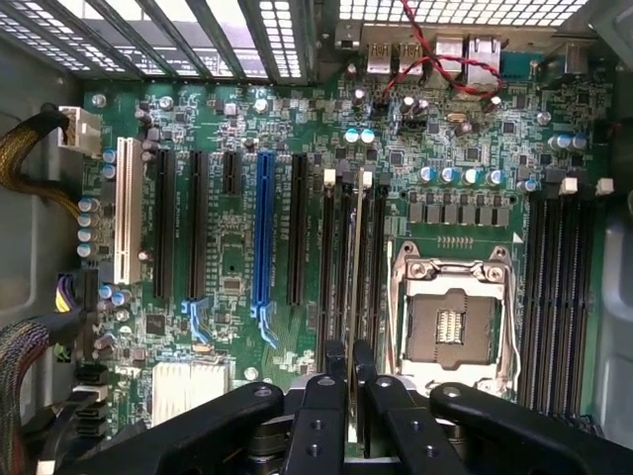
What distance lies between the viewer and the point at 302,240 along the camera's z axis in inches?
8.98

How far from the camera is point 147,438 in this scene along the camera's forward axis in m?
0.08

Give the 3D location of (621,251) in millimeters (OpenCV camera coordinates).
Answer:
(179, 6, 226)

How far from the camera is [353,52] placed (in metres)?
0.22

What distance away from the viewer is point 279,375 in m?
0.24

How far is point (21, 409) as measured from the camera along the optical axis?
21.2cm

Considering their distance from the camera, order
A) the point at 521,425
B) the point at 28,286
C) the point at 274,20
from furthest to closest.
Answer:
the point at 28,286 → the point at 274,20 → the point at 521,425

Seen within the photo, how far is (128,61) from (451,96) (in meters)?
0.18

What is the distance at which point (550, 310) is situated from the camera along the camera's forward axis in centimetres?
23.1

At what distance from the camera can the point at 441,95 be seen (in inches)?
9.13

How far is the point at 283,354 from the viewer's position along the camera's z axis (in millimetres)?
240

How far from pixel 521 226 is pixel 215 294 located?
191mm

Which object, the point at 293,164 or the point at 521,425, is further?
the point at 293,164

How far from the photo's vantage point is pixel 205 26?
0.17m

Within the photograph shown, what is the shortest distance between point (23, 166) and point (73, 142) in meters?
0.03

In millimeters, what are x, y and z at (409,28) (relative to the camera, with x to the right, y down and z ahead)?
(48, -110, 198)

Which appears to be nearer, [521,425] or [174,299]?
[521,425]

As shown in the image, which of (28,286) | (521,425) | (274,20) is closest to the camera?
(521,425)

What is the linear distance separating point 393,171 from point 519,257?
9.3 centimetres

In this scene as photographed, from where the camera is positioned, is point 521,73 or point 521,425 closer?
point 521,425

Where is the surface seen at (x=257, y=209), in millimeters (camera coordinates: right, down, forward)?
(-34, -19, 227)

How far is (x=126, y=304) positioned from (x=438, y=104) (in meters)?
0.23

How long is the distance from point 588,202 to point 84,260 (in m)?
0.31
